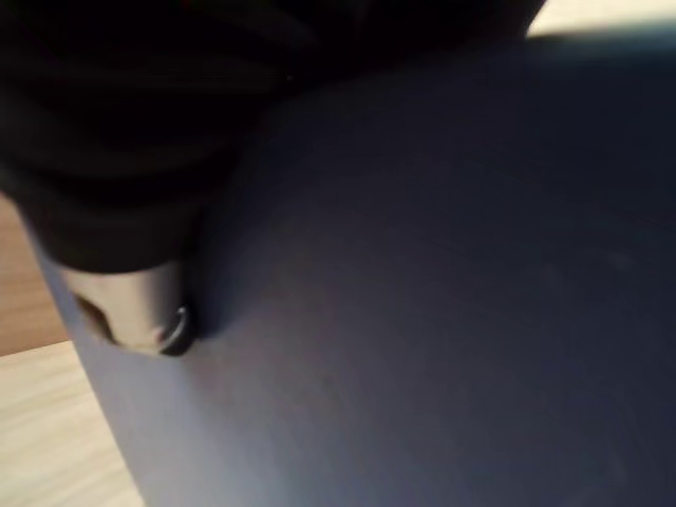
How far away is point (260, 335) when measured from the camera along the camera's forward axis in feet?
0.260

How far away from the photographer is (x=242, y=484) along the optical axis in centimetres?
10.1

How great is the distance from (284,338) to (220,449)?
54mm

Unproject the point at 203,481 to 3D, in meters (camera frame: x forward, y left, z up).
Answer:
(0.114, 0.041, -0.072)

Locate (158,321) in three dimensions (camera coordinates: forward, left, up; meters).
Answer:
(0.083, 0.040, -0.013)

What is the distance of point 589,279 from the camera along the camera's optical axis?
43mm

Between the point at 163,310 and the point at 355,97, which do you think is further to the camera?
the point at 163,310

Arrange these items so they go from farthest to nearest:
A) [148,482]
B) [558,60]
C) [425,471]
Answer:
1. [148,482]
2. [425,471]
3. [558,60]

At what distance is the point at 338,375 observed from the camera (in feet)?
0.226

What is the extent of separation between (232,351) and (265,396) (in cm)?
1.4

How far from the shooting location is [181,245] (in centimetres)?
7.2

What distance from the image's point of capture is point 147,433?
0.129 metres

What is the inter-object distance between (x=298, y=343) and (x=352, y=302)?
0.059 feet

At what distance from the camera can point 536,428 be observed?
0.167 ft

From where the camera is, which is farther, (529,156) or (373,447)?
(373,447)

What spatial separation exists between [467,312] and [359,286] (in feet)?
0.060

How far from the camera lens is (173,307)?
0.084 meters

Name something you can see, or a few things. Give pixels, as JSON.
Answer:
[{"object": "blue folder", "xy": [444, 297]}]
